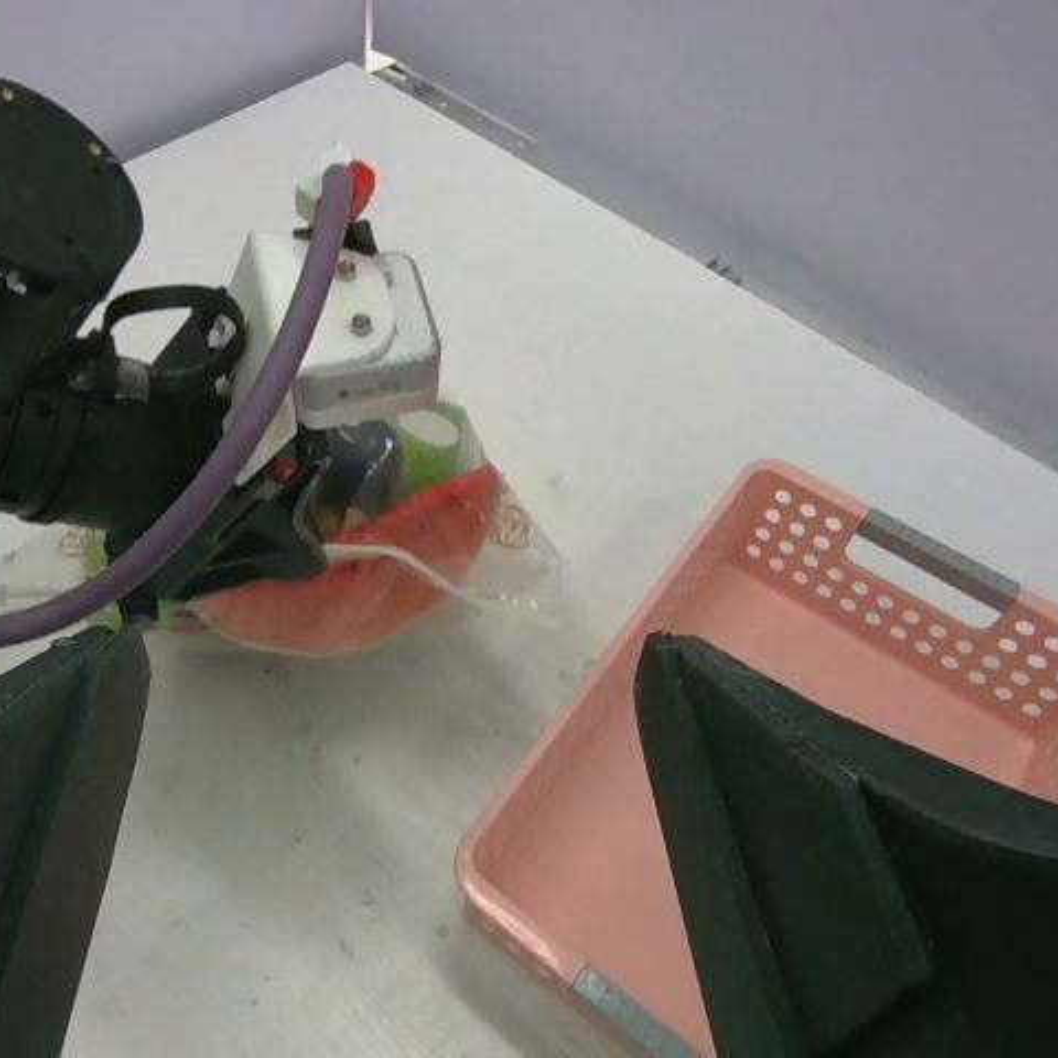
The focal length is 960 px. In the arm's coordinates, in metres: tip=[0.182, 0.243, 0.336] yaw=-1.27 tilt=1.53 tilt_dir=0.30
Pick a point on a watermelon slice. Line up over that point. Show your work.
Watermelon slice: pixel (333, 616)
Spot straight below the gripper: (383, 1044)
Error right in the picture: about -0.024 m
Error up in the picture: about 0.153 m
Picture right, in the arm's axes = (cos(yaw), sin(yaw)) = (cos(-1.27), sin(-1.27)) = (0.296, -0.955)
Picture up, in the arm's axes = (-sin(yaw), cos(yaw)) = (0.955, 0.296)
Move = error right * picture right + error up * picture up = -0.024 * (0.296, -0.955) + 0.153 * (0.955, 0.296) = (0.139, 0.068) m
Target = tip + move = (0.182, 0.243) + (0.139, 0.068) = (0.321, 0.311) m
Distance to move = sqrt(0.139^2 + 0.068^2) = 0.155 m
Already lined up (within 0.02 m)? 0.155 >= 0.02, so no
